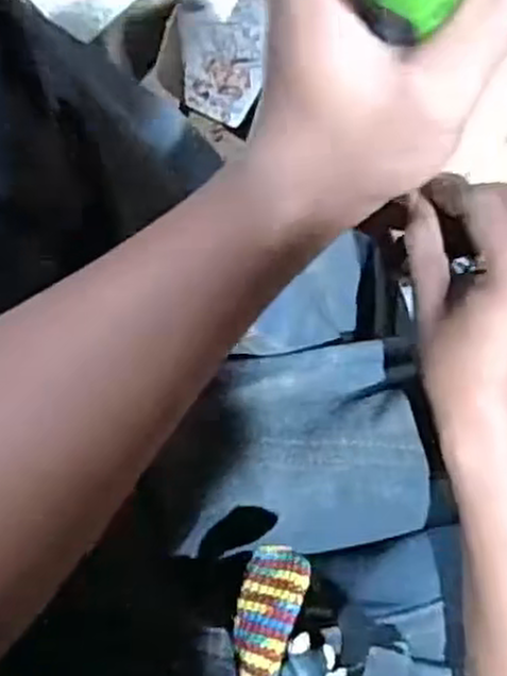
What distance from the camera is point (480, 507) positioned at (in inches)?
15.11

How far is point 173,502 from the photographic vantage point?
450 mm

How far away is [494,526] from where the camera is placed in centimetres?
38.0

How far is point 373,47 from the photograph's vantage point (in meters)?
0.218

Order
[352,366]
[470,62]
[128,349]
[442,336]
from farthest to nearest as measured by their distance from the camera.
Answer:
[352,366], [442,336], [128,349], [470,62]

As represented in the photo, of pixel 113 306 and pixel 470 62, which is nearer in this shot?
pixel 470 62

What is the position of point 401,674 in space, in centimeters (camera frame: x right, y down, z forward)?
(6.7, 15.1, 39.0)

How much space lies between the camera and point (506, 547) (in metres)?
0.377

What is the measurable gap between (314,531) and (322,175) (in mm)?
244

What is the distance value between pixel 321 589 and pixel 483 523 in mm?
101

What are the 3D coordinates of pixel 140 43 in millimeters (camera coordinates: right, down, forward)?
(-85, -222, 594)

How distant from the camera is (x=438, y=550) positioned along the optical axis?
430 mm

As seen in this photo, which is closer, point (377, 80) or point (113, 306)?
point (377, 80)

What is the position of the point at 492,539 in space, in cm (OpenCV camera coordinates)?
(10.7, 8.9, 38.0)

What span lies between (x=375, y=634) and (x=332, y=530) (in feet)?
0.173

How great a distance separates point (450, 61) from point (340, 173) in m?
0.048

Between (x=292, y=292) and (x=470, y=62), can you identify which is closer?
(x=470, y=62)

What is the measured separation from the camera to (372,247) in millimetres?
499

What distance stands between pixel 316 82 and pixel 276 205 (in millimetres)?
41

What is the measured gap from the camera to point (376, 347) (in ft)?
1.473

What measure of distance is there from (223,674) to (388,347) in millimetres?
189

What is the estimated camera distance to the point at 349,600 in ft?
1.421

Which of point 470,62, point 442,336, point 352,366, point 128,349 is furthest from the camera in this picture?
point 352,366
